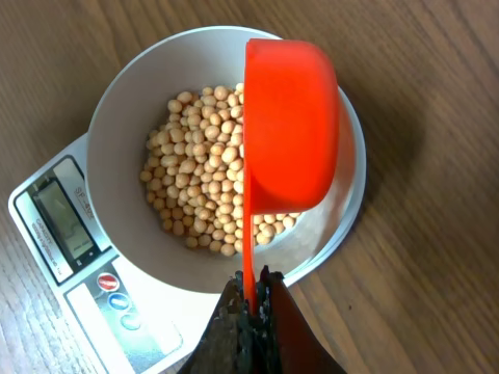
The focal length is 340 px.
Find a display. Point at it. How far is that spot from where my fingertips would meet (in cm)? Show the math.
Where the fingertips would meet: pixel (244, 309), depth: about 9.5 cm
Display: pixel (69, 232), depth: about 21.6 cm
Ahead = object depth - fingertip depth = 21.6 - 9.5 = 12.1 cm
Right of the fingertips: about -11.3 cm
Down from the fingertips: about -0.4 cm
Distance = sqrt(ahead^2 + right^2 + down^2) = sqrt(12.1^2 + (-11.3)^2 + (-0.4)^2) = 16.6 cm
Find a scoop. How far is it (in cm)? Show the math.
Pixel: (291, 88)
Edge pixels: (245, 175), (332, 178)
Size in the image = sqrt((332 - 245)^2 + (178 - 175)^2) = 87 px
Actual size: about 2.6 cm
Depth = focal length * actual size / size in the image = 340 * 2.6 / 87 = 10.2 cm
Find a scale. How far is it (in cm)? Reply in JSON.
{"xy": [138, 318], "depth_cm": 20.6}
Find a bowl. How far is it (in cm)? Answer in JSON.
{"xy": [193, 61], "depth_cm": 16.7}
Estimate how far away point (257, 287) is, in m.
0.09
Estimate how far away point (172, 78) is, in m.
0.17
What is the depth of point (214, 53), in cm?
16.3
